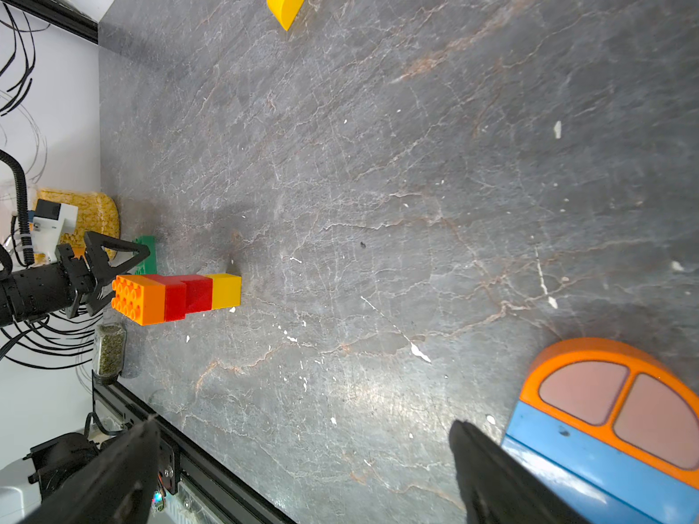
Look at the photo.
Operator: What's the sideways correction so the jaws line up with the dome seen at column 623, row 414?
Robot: From here, 5.4 in to the right.
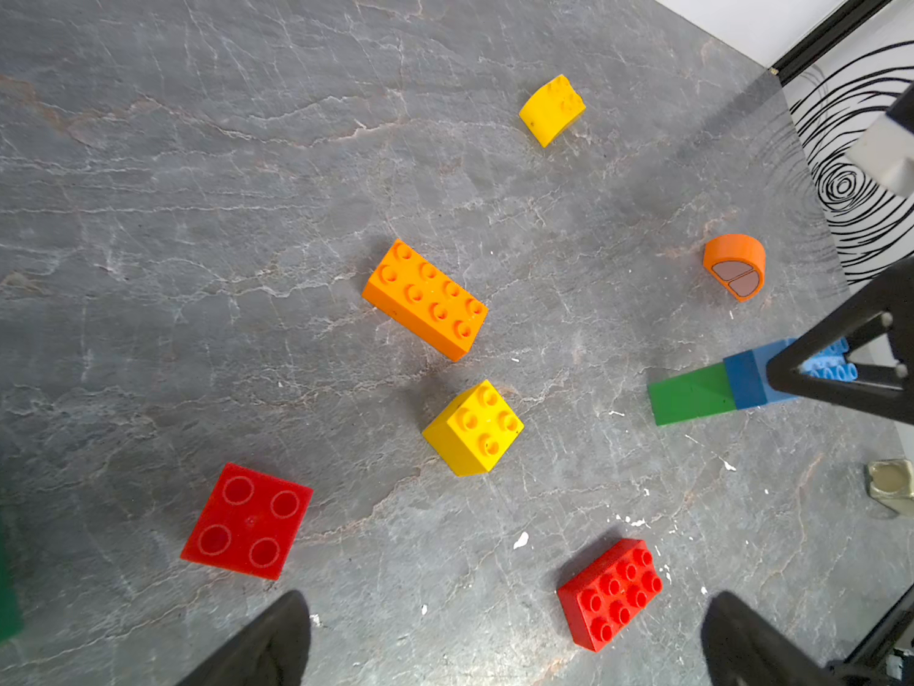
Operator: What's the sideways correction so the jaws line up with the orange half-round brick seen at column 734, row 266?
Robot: From here, 8.8 in to the right.
